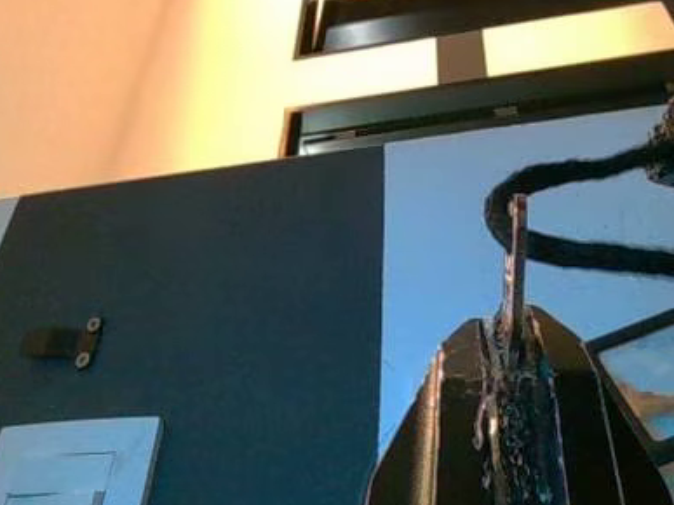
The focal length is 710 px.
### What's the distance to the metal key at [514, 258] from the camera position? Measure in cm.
About 9.8 cm.

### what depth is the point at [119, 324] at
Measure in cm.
About 37.8 cm.

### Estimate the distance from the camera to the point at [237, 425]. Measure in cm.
About 31.9 cm.

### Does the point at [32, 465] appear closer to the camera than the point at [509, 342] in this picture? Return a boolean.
False

